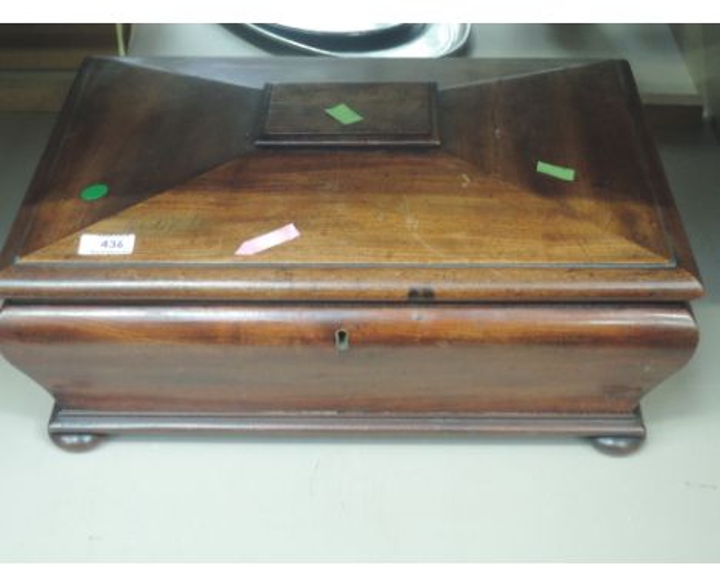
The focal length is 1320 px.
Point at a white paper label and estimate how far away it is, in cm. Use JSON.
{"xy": [106, 245], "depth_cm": 66.3}
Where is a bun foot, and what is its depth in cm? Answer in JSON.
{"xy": [76, 441], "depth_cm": 73.7}
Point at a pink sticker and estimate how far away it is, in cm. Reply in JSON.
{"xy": [268, 240], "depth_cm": 66.2}
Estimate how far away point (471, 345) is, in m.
0.666
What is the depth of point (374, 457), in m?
0.739
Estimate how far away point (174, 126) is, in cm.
73.4
